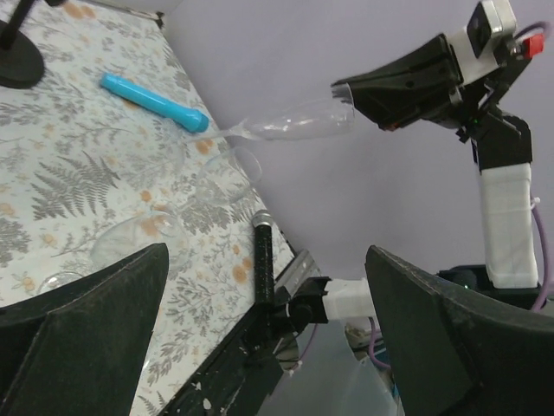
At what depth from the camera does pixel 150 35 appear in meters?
0.817

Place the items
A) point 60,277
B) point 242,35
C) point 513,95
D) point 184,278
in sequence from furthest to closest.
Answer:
1. point 242,35
2. point 513,95
3. point 184,278
4. point 60,277

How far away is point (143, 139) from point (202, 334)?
371 mm

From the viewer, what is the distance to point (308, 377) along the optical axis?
72.4 cm

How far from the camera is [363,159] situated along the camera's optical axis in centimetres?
80.7

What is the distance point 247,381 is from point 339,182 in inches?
19.74

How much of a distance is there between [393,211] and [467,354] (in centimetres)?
78.9

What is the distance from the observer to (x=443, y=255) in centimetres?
80.7

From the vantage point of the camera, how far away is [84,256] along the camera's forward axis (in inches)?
18.02

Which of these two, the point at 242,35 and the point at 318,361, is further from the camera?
the point at 242,35

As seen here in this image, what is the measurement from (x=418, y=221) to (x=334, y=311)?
0.345 meters

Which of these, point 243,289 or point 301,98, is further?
point 301,98

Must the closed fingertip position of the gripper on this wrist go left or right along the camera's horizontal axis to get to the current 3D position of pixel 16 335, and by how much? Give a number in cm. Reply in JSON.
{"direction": "left", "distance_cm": 4.5}

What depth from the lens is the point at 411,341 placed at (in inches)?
4.04

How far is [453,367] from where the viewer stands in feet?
0.259

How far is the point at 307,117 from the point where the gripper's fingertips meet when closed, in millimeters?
255

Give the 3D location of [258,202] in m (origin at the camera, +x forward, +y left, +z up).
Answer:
(0.874, 0.030, 0.023)

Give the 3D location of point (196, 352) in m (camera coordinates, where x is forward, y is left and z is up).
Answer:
(0.531, 0.116, -0.221)

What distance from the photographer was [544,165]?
65.9cm

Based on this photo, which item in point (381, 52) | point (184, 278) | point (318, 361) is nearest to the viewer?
point (184, 278)

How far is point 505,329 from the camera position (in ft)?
0.203

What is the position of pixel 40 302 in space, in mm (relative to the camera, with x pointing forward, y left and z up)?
(83, 57, -22)

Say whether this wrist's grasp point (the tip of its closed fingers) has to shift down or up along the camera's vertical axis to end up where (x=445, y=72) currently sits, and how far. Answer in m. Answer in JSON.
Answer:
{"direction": "up", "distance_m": 0.163}

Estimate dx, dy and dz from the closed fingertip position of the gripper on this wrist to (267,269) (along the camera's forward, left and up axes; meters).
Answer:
(0.575, 0.004, -0.105)

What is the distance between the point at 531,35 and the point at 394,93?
129 mm

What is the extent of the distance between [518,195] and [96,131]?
63.7 centimetres

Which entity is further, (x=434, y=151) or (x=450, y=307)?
(x=434, y=151)
